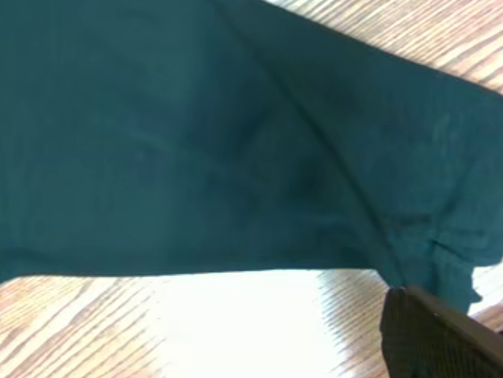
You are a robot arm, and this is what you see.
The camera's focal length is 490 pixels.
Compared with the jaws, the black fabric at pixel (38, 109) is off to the left.
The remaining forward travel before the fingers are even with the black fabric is 26 centimeters.
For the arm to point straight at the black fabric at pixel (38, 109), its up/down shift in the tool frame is 6 centimeters down.
